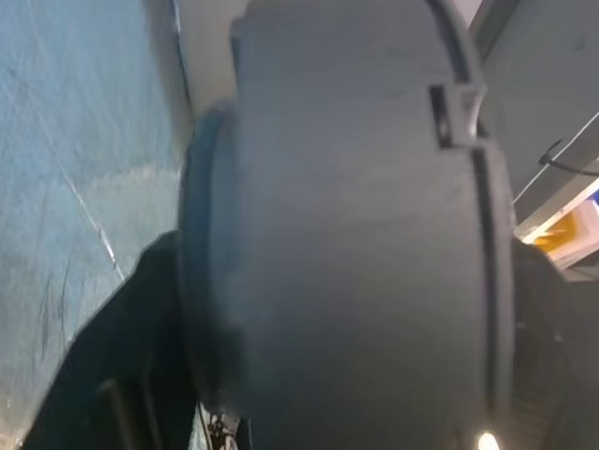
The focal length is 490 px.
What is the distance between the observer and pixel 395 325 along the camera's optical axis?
6.7cm

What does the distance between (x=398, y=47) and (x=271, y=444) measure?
61 mm

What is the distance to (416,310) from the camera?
0.219 feet

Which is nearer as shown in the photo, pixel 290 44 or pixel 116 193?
pixel 290 44

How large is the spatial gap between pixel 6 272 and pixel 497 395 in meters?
0.171

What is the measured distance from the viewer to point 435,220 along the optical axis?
6.7 centimetres

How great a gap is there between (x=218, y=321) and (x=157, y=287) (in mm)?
10

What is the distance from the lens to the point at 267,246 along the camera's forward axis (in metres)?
0.067

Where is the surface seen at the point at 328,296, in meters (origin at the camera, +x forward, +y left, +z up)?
(0.067, -0.004, -0.010)

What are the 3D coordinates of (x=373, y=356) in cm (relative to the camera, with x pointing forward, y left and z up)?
(6.7, -1.0, -1.7)

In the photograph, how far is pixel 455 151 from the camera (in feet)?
0.226

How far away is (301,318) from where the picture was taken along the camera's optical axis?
67mm

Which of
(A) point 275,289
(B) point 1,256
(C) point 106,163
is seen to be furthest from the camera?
(C) point 106,163

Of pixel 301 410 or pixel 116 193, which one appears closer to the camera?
pixel 301 410

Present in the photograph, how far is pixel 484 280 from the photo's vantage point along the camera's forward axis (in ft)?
0.220

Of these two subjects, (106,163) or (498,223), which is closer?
(498,223)

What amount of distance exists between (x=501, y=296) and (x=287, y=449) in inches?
1.42

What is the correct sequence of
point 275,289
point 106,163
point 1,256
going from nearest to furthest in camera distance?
point 275,289
point 1,256
point 106,163

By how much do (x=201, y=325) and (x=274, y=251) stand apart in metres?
0.016

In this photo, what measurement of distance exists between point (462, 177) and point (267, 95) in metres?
0.030

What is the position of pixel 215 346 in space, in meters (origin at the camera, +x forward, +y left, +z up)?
(0.071, 0.012, -0.018)

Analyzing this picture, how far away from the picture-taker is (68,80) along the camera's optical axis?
0.250m

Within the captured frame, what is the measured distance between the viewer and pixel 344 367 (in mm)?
67
